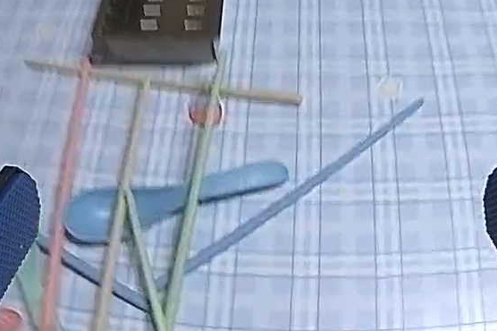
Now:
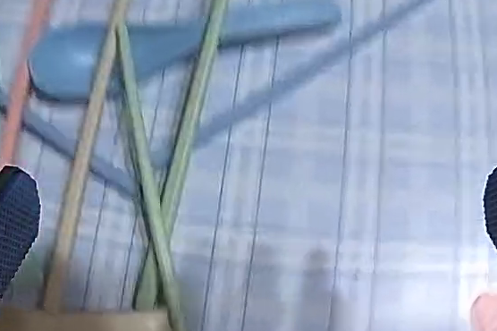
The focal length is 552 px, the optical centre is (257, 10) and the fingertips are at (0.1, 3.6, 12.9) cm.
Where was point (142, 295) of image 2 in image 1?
out of view
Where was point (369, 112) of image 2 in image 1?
[310, 243]
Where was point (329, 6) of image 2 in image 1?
[279, 169]
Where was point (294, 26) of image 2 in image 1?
[253, 186]
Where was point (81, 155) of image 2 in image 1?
[106, 282]
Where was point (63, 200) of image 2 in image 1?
[95, 313]
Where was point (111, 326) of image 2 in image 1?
out of view
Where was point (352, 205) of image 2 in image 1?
[299, 309]
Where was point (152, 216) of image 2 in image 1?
[158, 320]
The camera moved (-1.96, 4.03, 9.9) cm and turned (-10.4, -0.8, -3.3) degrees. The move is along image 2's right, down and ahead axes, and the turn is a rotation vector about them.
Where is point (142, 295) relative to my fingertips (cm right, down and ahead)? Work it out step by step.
Same point in image 1: out of view, so can't triangulate
Estimated depth ≈ 20.2 cm
Right of the camera ≈ -4.7 cm
Down from the camera ≈ 11.7 cm
Offset = (right, down, depth) - fingertips = (-4.7, 11.7, 20.2) - (0.1, 3.6, 12.9) = (-4.8, 8.1, 7.3) cm
Would the fingertips close on that exact spot? no
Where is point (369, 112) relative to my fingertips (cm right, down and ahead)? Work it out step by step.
Same point in image 1: (310, 243)
Lens distortion: noticeable, but triangulation still works here
With the camera's turn undone = (310, 243) rotated by (10.4, 0.8, 3.3) degrees = (305, 135)
Parallax in x = 305 - 369 = -64 px
Pixels from centre = 305 - 257 = 48 px
Depth = (focal length · move right - pixels from centre · move ahead) / parallax = (552 · (-1.96) - 48 · 9.9) / (-64) = (-1081.92 - 475.2) / (-64) = -1557.12 / (-64) = 24.3 cm
Right of the camera ≈ 5.1 cm
Down from the camera ≈ 4.6 cm
Offset = (right, down, depth) - fingertips = (5.1, 4.6, 24.3) - (0.1, 3.6, 12.9) = (5.0, 1.0, 11.4) cm
Would the fingertips close on that exact spot? no
